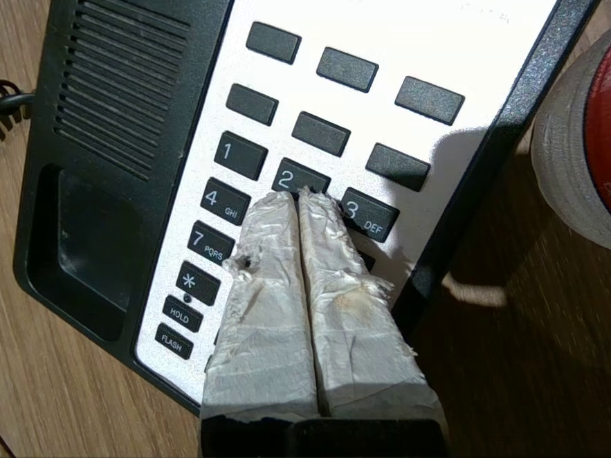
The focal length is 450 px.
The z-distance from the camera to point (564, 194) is 111 millimeters.
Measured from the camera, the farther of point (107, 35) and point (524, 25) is point (107, 35).
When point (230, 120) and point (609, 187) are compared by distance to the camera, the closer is point (609, 187).
